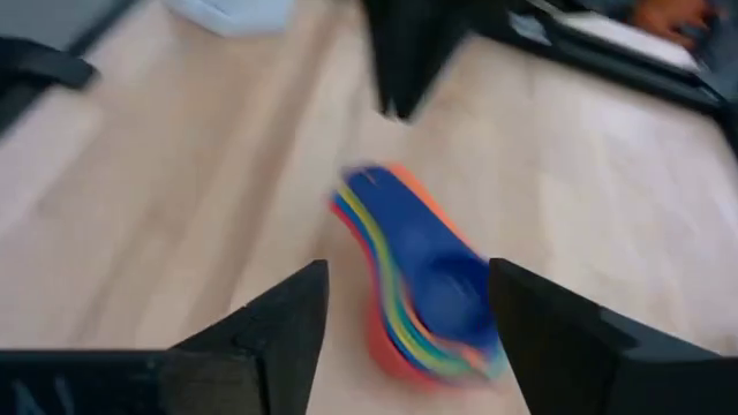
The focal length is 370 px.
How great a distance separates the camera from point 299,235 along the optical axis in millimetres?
269

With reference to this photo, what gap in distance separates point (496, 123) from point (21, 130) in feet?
1.314

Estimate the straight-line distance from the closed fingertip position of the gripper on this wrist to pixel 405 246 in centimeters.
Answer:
9.5

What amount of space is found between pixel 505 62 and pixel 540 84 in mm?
50

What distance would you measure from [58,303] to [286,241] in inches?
5.24

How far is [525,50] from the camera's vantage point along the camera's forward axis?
48.7 cm

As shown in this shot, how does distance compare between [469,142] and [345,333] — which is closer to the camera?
[345,333]

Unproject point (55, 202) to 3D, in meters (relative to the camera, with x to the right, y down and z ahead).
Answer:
(-0.203, -0.006, 0.237)

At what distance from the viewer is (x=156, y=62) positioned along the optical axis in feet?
1.048

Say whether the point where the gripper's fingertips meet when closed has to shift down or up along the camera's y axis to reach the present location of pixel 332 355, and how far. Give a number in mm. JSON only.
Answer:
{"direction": "down", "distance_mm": 71}

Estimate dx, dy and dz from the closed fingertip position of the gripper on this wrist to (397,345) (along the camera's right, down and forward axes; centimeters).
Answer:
(0.2, 4.9, 8.0)

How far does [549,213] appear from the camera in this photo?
1.129 ft

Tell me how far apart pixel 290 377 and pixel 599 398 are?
0.180 feet

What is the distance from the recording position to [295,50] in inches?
14.75

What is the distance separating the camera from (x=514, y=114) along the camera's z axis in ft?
1.348

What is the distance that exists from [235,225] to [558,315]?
0.755 feet

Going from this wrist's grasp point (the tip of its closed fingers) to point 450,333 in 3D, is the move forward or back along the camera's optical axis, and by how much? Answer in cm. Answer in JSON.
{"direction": "forward", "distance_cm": 7.9}

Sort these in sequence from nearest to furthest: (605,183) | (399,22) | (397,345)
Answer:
(399,22) < (397,345) < (605,183)

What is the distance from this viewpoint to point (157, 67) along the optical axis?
0.317 metres

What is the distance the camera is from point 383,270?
0.200 metres

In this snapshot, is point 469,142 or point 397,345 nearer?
point 397,345

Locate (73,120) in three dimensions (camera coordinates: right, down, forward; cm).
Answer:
(-21.8, -6.7, 27.0)

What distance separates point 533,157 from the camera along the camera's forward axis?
38.1 centimetres

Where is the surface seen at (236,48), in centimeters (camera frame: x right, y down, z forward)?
(-12.8, -15.5, 35.4)

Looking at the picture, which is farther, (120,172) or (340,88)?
(340,88)

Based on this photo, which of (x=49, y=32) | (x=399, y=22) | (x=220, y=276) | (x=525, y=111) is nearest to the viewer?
(x=399, y=22)

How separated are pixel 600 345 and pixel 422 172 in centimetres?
27.6
